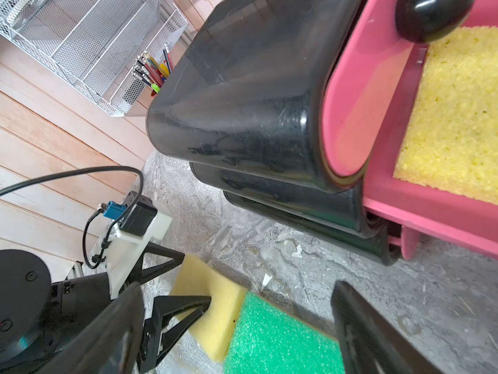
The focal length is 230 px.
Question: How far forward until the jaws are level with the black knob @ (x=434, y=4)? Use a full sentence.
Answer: Projected onto the approach axis, the distance from the fingertips to the black knob @ (x=434, y=4) comes to 6.5 cm.

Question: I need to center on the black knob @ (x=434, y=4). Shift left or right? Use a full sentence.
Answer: From the hand's current position, the black knob @ (x=434, y=4) is to the right.

